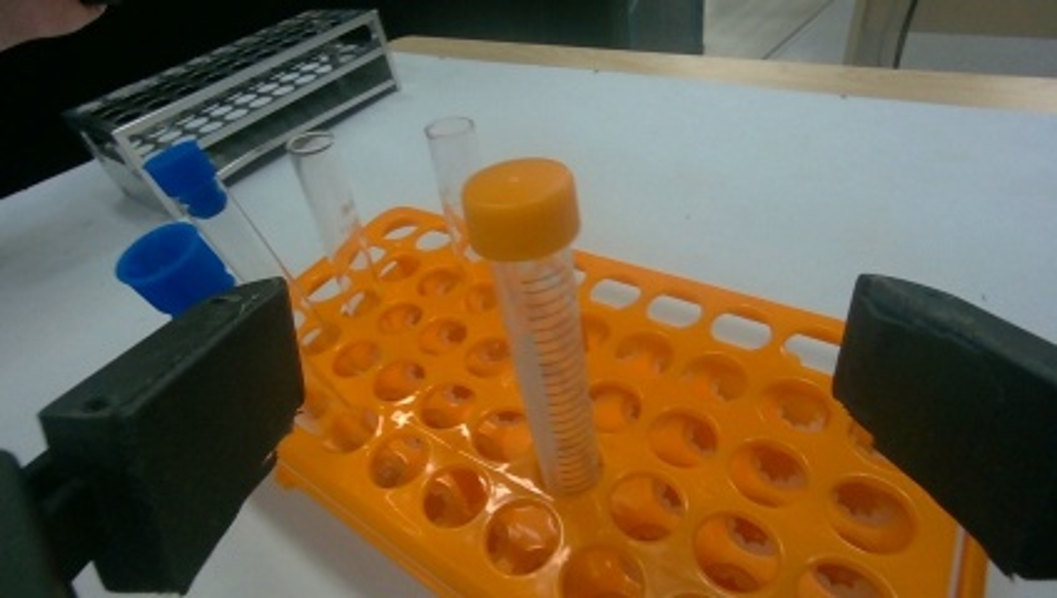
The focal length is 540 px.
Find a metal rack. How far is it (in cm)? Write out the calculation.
Pixel: (235, 78)
Edges: (103, 166), (384, 45)
Size in the image = sqrt((384 - 103)**2 + (166 - 45)**2) = 306 px
Physical size ~ 25.4 cm
Distance = focal length * physical size / size in the image = 540 * 25.4 / 306 = 44.8 cm
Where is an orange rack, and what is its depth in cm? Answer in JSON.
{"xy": [696, 474], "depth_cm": 13.8}
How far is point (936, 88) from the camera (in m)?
0.39
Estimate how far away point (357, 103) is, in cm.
50.5
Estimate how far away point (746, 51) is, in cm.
222.0
